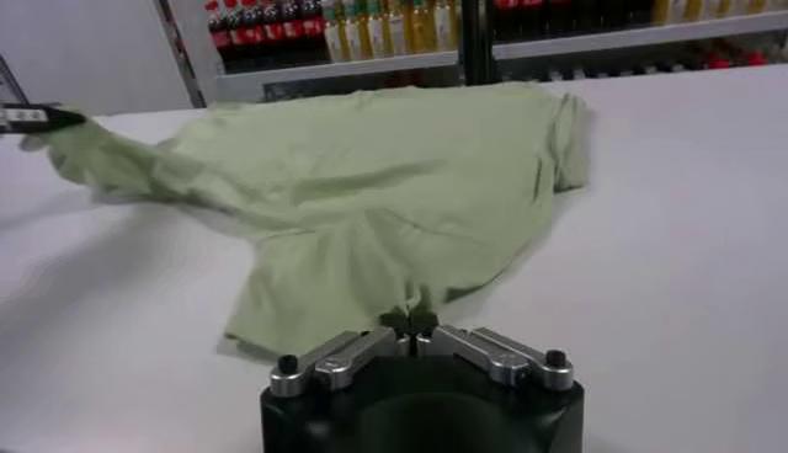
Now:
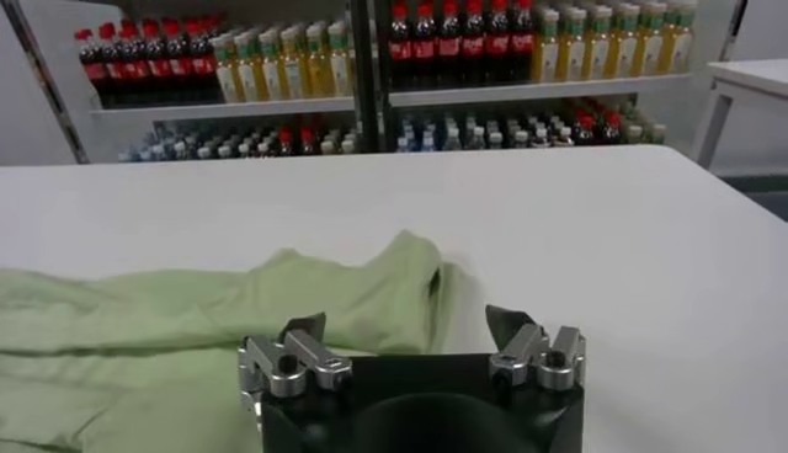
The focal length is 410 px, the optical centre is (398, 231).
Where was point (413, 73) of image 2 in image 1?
[518, 23]
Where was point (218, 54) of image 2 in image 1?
[326, 15]
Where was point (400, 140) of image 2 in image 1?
hidden
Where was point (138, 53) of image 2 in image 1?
[257, 19]
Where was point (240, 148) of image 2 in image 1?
hidden
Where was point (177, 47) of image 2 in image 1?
[290, 10]
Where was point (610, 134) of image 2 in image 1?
hidden
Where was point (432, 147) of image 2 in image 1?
hidden
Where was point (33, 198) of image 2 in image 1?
[195, 131]
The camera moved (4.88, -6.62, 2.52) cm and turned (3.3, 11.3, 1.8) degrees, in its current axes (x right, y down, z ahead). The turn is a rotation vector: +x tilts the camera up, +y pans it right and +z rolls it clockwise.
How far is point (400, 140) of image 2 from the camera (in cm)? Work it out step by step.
In image 1: hidden, so can't triangulate
Depth ≈ 137.0 cm
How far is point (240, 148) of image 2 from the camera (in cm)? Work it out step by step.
In image 1: hidden, so can't triangulate
Depth ≈ 140.7 cm
